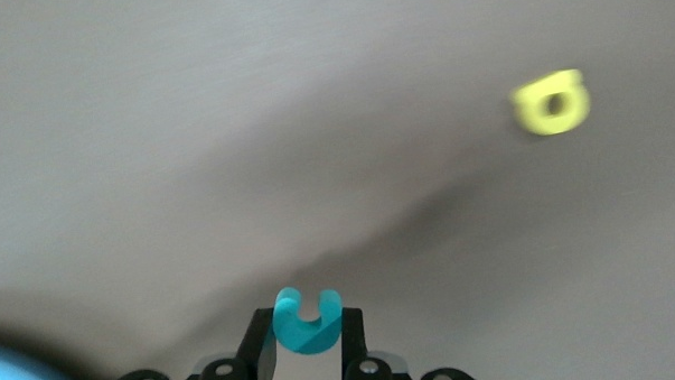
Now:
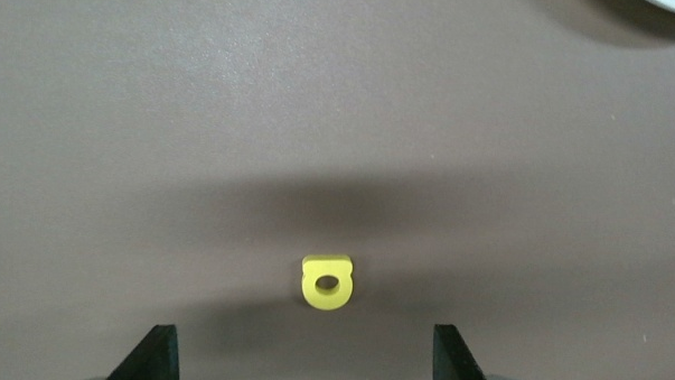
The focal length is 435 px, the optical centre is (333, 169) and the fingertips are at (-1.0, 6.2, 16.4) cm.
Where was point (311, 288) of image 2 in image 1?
[541, 114]
